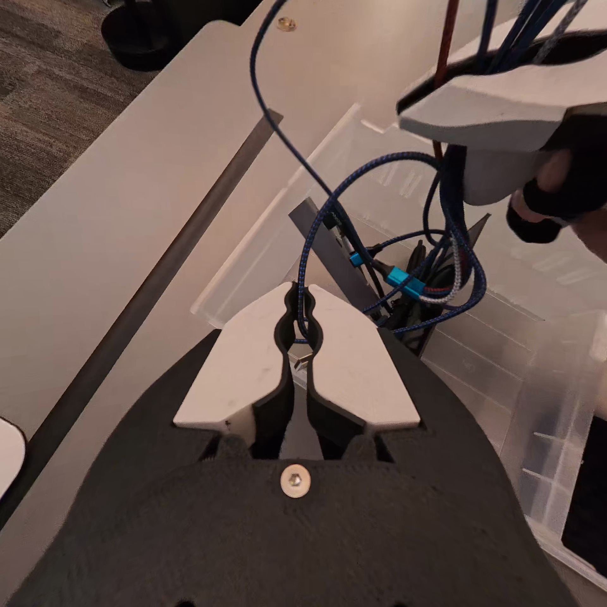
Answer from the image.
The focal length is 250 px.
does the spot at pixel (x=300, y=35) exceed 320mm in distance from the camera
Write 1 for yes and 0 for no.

1

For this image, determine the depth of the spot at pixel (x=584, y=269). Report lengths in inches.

8.3in

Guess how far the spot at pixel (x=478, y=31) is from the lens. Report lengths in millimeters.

448mm

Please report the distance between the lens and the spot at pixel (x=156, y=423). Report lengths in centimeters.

6.4cm

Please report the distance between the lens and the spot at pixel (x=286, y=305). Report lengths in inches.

4.3in

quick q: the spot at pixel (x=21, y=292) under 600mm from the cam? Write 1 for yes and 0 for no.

1

